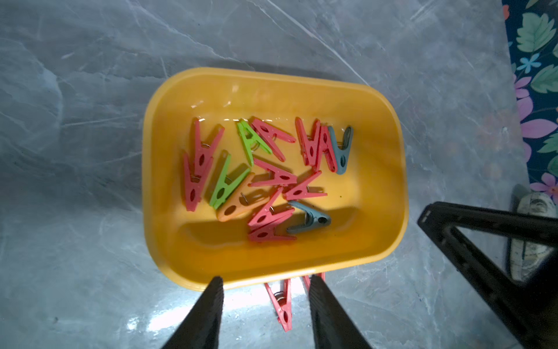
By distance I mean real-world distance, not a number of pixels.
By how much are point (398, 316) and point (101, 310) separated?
1.147 ft

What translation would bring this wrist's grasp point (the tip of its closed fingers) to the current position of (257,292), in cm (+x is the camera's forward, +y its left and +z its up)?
(12.2, 1.4, -7.1)

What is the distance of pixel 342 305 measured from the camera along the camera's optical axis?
3.02 inches

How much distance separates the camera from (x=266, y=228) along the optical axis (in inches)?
8.47

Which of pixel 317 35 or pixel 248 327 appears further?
pixel 317 35

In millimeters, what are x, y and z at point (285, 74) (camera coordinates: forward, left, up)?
(251, -20, 122)

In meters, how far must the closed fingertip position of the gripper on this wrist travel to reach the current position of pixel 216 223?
0.13

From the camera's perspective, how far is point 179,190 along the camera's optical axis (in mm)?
199

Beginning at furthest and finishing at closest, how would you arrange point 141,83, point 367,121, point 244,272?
point 367,121, point 141,83, point 244,272

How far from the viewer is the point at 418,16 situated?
33.0cm

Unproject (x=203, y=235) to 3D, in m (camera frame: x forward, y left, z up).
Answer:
(0.203, 0.069, -0.059)

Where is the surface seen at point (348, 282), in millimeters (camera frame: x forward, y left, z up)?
(250, -101, -129)

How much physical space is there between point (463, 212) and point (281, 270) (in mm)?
132

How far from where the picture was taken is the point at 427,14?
33.7 centimetres

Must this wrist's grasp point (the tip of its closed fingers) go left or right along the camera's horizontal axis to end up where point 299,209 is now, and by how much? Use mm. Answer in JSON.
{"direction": "right", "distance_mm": 36}

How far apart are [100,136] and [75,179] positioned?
0.04m

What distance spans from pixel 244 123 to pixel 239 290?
0.568ft

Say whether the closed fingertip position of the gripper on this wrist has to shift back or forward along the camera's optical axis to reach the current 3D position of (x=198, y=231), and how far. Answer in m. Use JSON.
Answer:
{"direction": "forward", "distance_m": 0.108}

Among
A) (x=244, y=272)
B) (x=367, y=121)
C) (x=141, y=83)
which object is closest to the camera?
(x=244, y=272)

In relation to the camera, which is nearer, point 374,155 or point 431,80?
point 374,155

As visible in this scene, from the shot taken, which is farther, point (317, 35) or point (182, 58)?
point (317, 35)

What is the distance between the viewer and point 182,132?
0.673ft

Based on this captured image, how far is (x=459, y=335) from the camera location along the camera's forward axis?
0.964ft

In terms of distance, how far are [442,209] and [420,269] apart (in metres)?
0.21

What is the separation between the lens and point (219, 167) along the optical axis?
0.21 m

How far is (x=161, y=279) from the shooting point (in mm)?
194

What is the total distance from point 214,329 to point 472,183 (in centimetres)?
44.8
